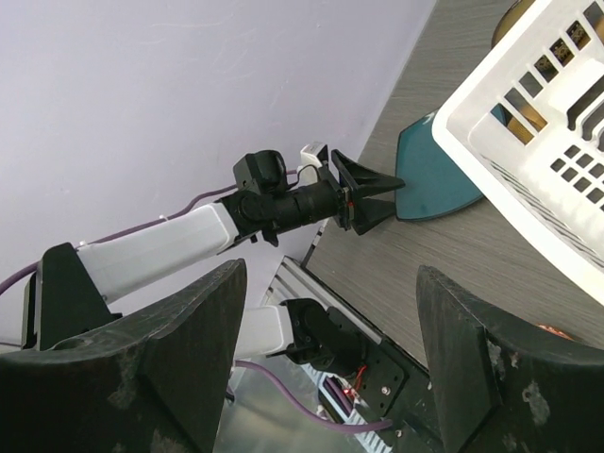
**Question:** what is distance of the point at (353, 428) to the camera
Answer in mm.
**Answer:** 530 mm.

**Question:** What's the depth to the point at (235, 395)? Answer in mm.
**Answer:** 831 mm.

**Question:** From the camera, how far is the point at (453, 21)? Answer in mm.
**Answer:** 686 mm.

